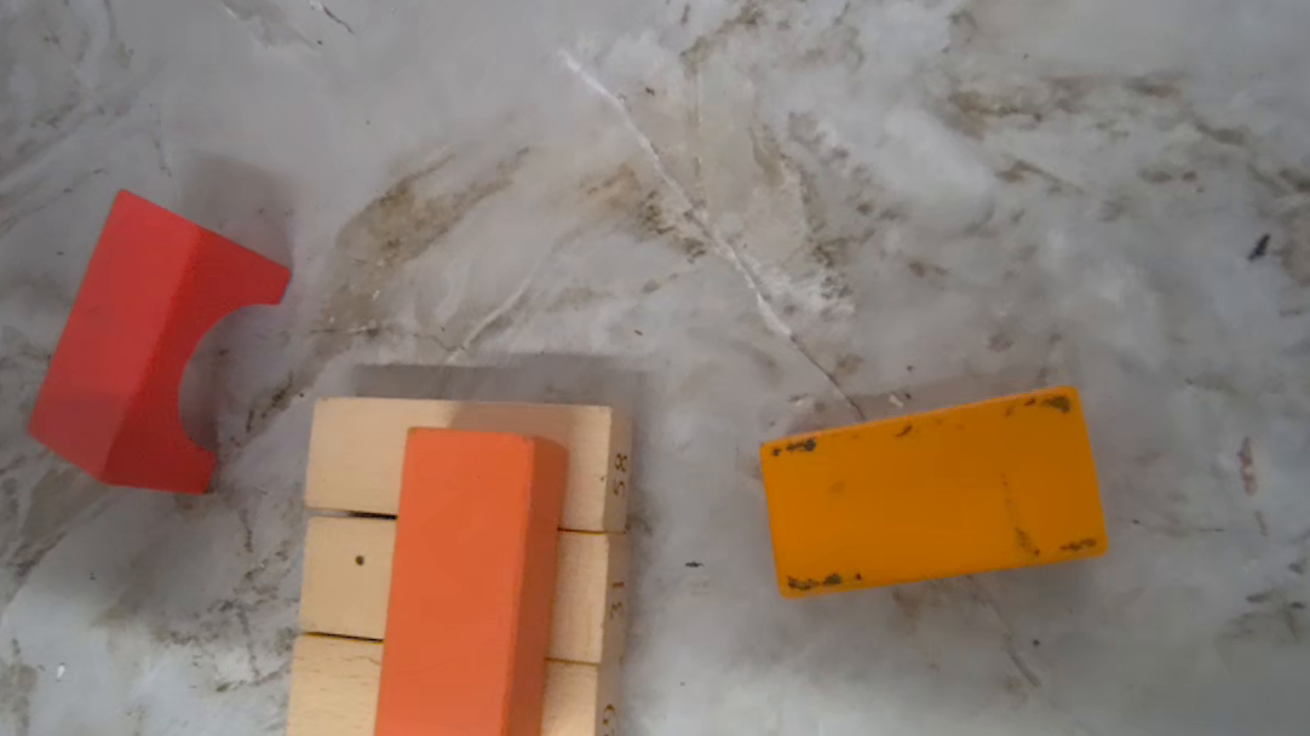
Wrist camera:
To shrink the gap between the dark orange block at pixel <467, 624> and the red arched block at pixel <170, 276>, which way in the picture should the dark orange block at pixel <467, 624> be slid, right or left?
Left
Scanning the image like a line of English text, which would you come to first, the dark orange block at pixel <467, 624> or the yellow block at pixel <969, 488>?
The dark orange block
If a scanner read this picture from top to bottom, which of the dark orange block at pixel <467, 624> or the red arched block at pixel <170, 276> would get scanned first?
The red arched block
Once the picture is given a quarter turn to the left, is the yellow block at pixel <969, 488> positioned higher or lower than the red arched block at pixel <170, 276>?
Higher
